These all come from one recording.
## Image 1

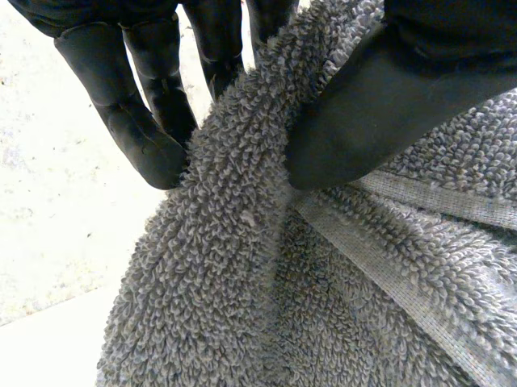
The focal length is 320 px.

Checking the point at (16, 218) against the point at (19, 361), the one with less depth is the point at (19, 361).
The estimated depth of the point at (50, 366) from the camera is 36.7 centimetres.
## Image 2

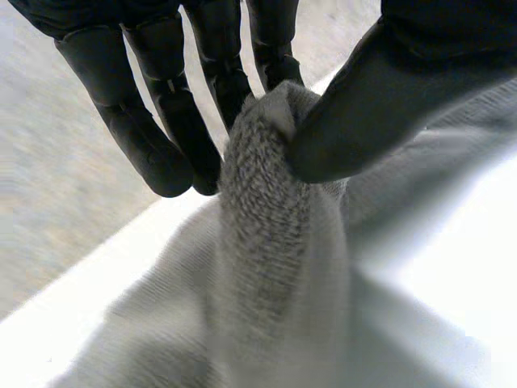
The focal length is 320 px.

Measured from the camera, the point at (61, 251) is 54.1 centimetres away.
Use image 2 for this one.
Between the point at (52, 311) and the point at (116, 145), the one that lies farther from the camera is the point at (116, 145).
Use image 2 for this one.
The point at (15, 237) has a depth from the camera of 51.0 centimetres.
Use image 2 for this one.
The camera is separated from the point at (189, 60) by 58.1 centimetres.
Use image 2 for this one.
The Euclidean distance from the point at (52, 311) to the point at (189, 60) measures 46.0 centimetres.
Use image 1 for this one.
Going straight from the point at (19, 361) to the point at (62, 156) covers 31.5 centimetres.
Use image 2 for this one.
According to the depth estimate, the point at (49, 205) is 52.3 centimetres from the camera.
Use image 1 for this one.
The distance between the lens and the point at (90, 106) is 54.9 centimetres.
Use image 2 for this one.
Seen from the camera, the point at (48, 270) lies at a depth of 53.6 centimetres.
